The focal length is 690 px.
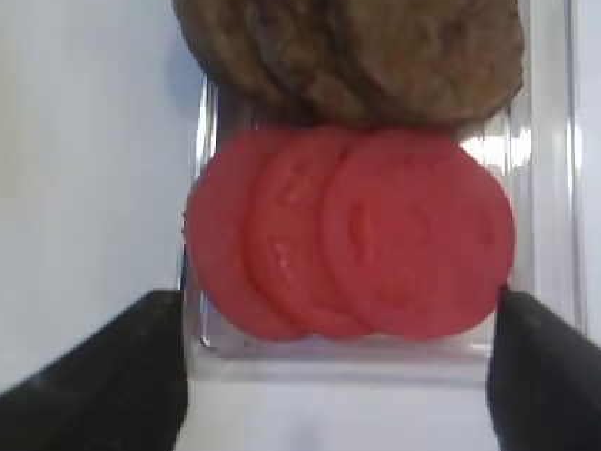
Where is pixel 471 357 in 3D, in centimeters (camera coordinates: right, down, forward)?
(6.9, 5.3, 27.9)

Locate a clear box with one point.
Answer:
[550, 93]

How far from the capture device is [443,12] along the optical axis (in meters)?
0.260

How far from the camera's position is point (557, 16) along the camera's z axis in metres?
0.289

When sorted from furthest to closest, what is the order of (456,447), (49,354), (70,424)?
(49,354) > (456,447) > (70,424)

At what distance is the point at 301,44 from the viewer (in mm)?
243

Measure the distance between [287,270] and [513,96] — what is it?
11.5 cm

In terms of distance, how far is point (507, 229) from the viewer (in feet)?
0.889

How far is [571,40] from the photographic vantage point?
0.288 metres

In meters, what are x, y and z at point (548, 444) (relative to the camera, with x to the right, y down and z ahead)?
(0.033, 0.029, 0.093)

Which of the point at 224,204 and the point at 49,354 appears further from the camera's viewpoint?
the point at 49,354

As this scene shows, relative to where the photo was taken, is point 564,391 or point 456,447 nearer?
point 564,391

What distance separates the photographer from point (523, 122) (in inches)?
11.24

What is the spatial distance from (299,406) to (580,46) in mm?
191

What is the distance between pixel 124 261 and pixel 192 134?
0.200ft

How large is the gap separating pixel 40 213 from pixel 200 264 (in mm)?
104

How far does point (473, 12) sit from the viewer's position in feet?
0.875

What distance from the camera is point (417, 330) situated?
25.5 cm
